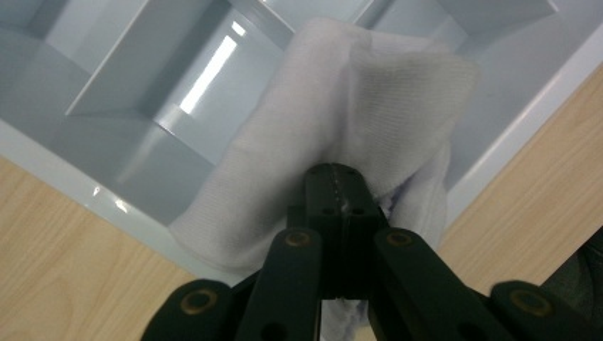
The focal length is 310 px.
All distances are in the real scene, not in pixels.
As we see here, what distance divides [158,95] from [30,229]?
0.107 m

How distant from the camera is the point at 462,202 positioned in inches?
4.07

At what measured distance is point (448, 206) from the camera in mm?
97

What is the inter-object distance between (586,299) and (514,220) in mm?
194

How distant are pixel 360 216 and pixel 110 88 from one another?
0.111 metres

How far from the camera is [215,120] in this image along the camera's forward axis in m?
0.167

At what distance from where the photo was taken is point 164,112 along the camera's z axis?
0.163m

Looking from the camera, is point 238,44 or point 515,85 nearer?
point 515,85

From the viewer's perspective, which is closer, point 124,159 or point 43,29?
point 124,159

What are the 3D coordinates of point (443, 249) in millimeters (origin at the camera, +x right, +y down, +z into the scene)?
(92, 51, 201)

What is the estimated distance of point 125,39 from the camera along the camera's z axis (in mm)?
107

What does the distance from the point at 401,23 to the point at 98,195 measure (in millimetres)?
161

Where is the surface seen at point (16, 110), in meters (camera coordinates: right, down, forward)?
(-0.085, -0.018, 0.092)

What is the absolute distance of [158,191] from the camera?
110 millimetres

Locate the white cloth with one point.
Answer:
[342,107]

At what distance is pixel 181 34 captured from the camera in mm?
148

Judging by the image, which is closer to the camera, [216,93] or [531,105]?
[531,105]

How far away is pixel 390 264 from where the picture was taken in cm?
6.2
